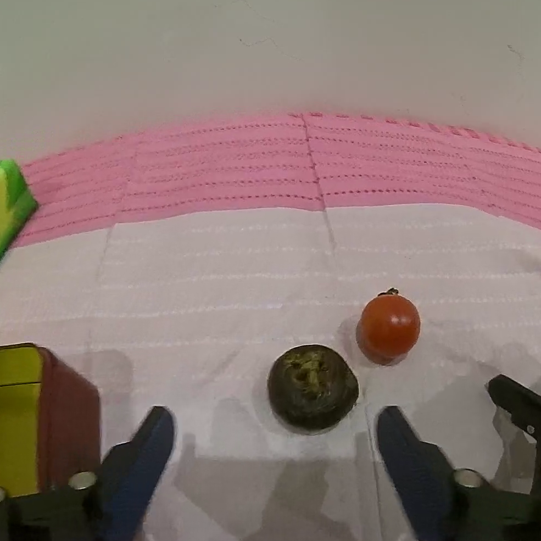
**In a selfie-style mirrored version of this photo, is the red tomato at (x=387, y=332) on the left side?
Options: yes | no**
yes

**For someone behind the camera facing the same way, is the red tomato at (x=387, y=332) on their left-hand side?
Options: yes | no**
no

